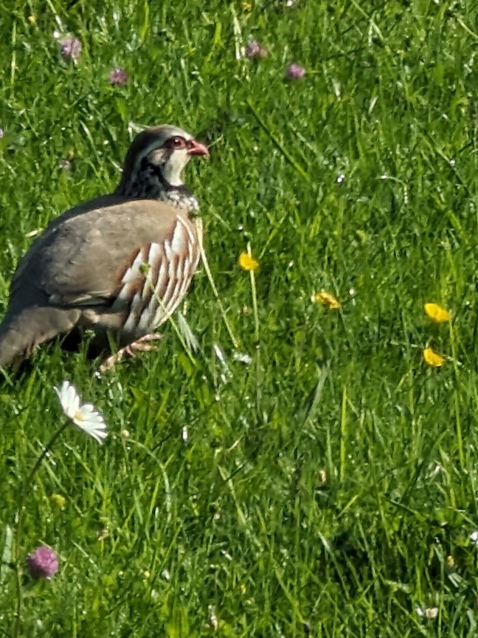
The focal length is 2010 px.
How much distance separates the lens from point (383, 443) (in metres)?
5.65

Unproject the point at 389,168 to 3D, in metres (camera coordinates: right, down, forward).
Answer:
(0.54, -0.54, 7.17)

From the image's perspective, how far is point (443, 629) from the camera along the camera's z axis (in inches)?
202

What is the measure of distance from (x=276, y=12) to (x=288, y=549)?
3.31 metres

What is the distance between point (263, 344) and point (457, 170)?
1.41m

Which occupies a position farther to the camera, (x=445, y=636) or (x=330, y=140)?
(x=330, y=140)

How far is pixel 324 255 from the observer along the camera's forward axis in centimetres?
663

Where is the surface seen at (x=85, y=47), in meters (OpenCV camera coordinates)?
(-0.57, -1.01, 7.43)

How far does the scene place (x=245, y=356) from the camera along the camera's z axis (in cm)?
599

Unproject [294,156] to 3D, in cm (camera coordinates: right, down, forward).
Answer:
(20, -58, 709)

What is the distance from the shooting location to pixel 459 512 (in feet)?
17.5

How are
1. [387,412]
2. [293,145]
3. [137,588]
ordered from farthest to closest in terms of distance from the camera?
[293,145], [387,412], [137,588]

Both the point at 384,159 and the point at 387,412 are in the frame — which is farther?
the point at 384,159

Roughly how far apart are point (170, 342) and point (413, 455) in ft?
2.98

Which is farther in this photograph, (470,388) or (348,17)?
(348,17)

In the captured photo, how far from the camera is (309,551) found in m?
5.26

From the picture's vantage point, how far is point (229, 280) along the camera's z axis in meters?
6.55

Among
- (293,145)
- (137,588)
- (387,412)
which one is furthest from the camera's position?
(293,145)

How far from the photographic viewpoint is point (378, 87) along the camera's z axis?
7.58m

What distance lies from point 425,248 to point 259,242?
0.58 m

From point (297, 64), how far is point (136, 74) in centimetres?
67

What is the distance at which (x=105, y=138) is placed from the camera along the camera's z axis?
23.4 ft

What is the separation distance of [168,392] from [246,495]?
0.49 metres
